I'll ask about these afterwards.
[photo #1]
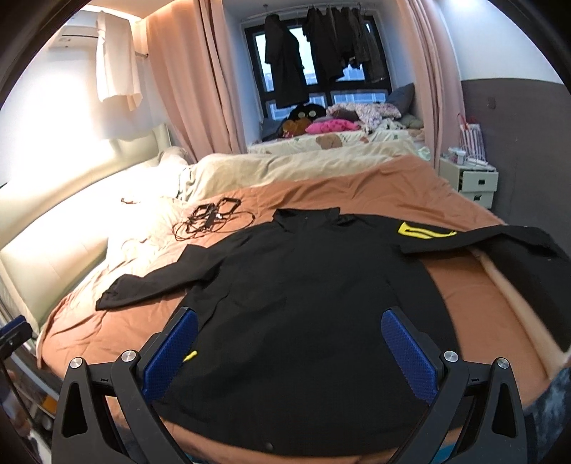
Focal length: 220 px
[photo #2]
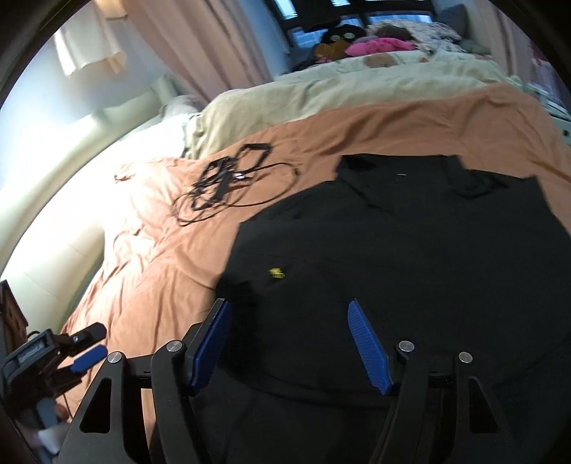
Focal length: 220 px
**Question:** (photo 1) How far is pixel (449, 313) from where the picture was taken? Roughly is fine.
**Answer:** 0.3 metres

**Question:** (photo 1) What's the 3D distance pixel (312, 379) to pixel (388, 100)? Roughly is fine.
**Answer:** 2.3 metres

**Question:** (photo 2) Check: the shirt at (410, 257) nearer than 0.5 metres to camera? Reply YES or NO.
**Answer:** YES

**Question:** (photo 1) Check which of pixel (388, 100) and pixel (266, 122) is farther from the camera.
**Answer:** Pixel (266, 122)

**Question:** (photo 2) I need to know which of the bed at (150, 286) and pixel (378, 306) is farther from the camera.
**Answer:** The bed at (150, 286)

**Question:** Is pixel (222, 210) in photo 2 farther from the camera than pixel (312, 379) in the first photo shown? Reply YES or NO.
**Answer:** YES

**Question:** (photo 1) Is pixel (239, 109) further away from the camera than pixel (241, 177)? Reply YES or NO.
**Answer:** YES

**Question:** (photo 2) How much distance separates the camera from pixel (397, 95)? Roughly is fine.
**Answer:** 0.5 metres

